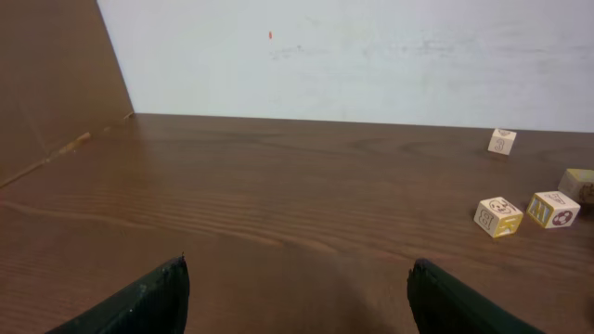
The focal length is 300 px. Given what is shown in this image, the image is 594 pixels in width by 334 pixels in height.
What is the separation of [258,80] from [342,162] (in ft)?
0.881

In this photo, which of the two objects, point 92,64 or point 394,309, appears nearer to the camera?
point 394,309

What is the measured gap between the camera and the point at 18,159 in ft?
1.648

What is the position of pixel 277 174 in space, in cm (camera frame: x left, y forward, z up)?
(3.4, 46.7, -1.1)

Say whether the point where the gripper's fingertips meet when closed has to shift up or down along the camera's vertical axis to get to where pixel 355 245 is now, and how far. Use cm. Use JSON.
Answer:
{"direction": "down", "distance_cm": 5.2}

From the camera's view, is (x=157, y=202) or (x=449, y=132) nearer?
(x=157, y=202)

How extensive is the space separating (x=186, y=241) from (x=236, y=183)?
0.124 meters

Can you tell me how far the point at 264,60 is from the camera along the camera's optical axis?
1.958 feet

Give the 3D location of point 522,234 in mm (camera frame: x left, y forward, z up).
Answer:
(-250, 334, -74)

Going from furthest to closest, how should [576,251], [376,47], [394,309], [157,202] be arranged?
[376,47] > [157,202] > [576,251] > [394,309]

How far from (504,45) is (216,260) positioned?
0.548m

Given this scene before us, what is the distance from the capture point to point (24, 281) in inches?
12.33

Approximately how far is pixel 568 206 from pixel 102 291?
49.6cm

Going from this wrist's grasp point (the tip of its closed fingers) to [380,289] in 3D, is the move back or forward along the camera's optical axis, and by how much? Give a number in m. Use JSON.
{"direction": "forward", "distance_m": 0.188}

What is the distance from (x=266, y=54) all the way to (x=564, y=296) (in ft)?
1.823

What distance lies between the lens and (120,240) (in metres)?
0.358

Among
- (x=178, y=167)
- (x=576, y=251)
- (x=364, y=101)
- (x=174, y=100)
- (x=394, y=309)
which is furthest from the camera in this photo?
(x=174, y=100)

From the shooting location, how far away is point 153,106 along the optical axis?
2.359 ft

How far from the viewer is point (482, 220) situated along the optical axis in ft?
1.109

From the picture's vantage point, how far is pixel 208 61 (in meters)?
0.625

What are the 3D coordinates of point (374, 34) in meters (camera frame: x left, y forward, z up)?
(-0.132, 0.526, 0.233)

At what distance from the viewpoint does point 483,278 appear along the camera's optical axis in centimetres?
28.8

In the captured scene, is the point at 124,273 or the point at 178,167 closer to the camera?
the point at 124,273

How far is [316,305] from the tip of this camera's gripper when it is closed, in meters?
0.201

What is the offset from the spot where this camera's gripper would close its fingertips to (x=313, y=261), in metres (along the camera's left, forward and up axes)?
(-0.016, 0.223, -0.065)

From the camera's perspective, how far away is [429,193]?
0.406 metres

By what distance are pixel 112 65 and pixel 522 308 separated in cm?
80.7
